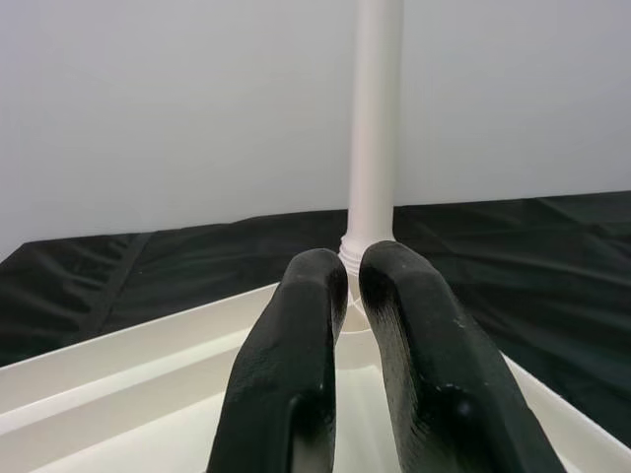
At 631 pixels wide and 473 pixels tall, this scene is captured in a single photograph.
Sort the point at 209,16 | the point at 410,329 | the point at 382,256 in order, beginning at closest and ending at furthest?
1. the point at 410,329
2. the point at 382,256
3. the point at 209,16

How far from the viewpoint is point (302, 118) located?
453mm

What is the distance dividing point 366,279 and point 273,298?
26 mm

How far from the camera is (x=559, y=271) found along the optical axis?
40.5cm

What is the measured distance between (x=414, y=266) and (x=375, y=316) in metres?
0.016

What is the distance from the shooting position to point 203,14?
396mm

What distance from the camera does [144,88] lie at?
418 millimetres

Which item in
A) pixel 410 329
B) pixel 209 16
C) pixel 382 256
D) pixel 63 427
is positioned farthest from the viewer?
pixel 209 16

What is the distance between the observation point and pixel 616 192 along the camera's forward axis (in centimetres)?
56.7

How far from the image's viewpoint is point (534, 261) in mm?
424

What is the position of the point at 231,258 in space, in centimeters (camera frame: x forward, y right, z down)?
(43.7, -9.6, 2.5)

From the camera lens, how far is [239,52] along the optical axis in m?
0.415

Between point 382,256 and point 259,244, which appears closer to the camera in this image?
point 382,256

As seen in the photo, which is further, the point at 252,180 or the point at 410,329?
the point at 252,180

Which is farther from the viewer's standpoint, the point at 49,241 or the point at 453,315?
the point at 49,241

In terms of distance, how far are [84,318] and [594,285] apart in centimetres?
46.9

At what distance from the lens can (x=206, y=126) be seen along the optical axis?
0.444 m

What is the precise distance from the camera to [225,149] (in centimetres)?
45.8

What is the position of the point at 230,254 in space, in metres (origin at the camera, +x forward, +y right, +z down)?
(0.443, -0.098, 0.021)

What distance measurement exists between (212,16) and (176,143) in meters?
0.136

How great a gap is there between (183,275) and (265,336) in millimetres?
372

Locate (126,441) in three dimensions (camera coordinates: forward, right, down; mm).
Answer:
(225, -108, 116)

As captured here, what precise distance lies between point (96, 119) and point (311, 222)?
26.0 cm
